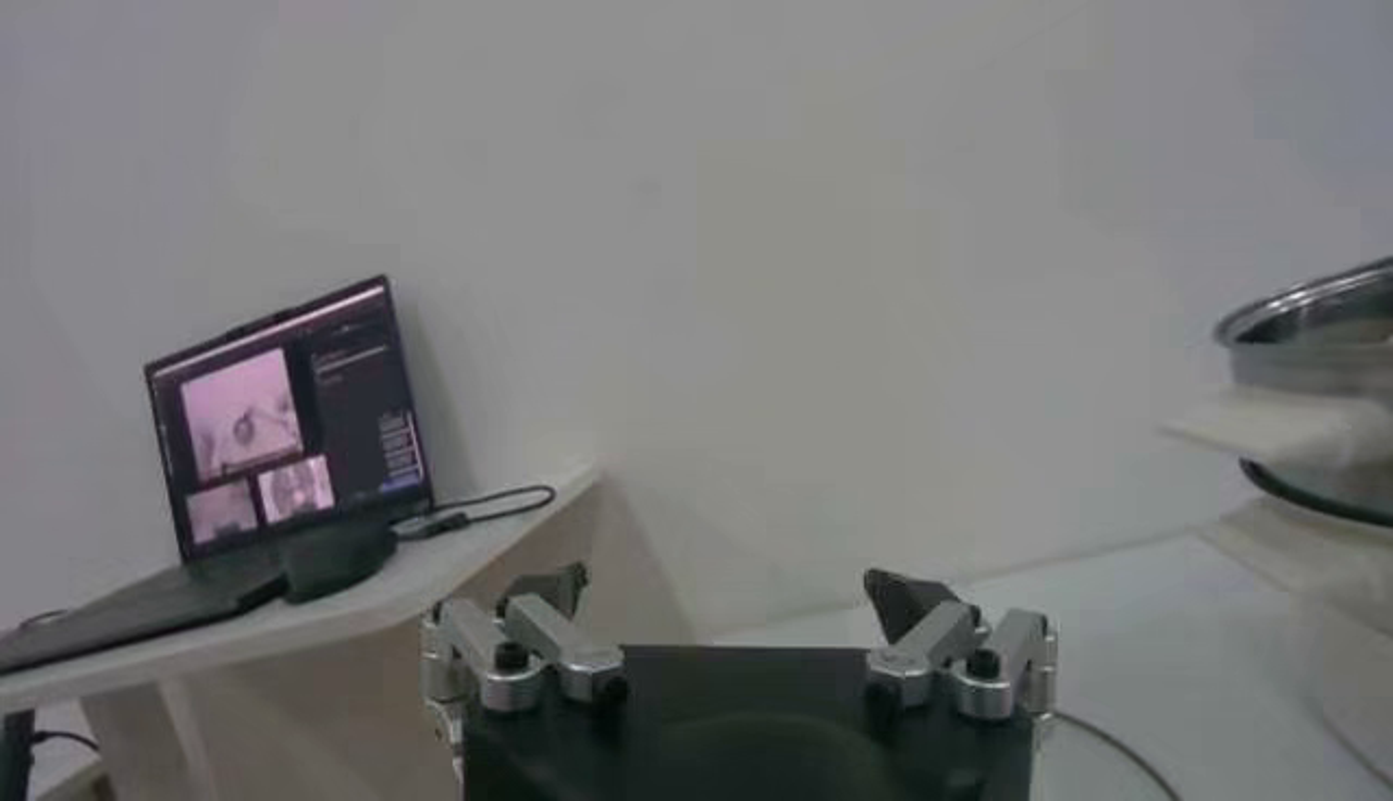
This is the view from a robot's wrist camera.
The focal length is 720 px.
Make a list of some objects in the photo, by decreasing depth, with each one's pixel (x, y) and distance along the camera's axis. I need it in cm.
1. black laptop: [277, 427]; 79.2 cm
2. black cable: [445, 516]; 63.4 cm
3. black cable: [1259, 475]; 35.0 cm

